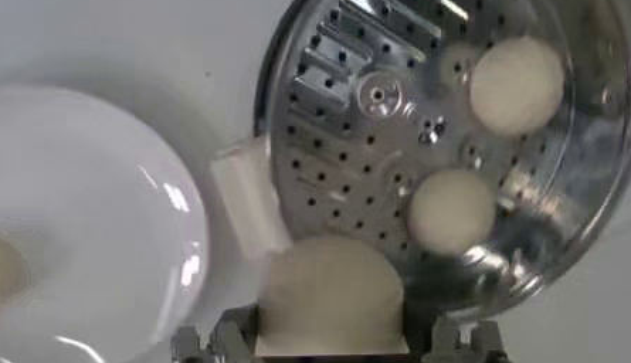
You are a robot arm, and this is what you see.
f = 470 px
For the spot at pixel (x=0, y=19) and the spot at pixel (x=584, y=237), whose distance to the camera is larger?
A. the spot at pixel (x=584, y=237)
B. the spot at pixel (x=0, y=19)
B
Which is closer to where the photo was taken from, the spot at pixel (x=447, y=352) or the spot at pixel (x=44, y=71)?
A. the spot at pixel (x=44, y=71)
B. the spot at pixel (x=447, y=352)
B
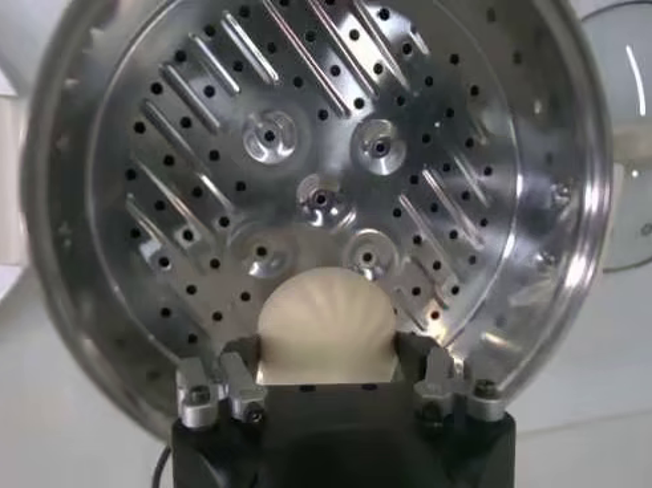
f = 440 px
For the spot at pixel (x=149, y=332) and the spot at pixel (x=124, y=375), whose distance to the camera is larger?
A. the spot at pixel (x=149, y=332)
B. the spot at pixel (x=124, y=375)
A
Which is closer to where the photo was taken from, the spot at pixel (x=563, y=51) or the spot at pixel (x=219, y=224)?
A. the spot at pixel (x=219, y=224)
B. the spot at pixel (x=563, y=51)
B
